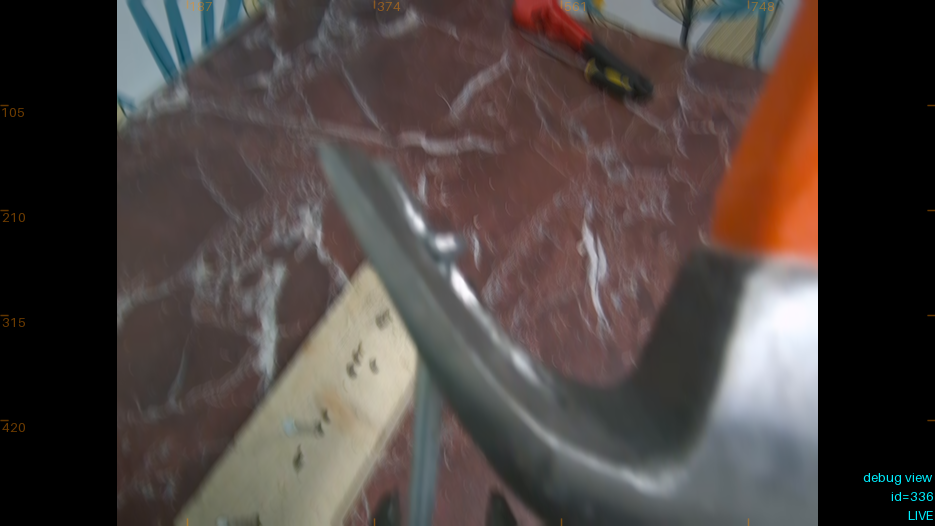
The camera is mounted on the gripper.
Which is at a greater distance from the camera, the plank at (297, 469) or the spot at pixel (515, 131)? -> The spot at pixel (515, 131) is more distant.
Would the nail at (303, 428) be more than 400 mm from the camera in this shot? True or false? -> False.
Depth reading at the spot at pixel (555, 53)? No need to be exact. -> Approximately 518 mm.
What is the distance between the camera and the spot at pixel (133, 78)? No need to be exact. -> 446 mm.
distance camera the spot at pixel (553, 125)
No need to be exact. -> Close to 453 mm.
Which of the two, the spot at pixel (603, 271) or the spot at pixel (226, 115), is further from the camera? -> The spot at pixel (226, 115) is deeper.
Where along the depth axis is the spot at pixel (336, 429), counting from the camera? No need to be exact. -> 236 mm from the camera.
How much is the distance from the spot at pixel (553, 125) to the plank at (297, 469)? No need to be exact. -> The distance is about 403 mm.
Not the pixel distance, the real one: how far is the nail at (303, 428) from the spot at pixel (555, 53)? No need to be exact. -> Just about 498 mm.
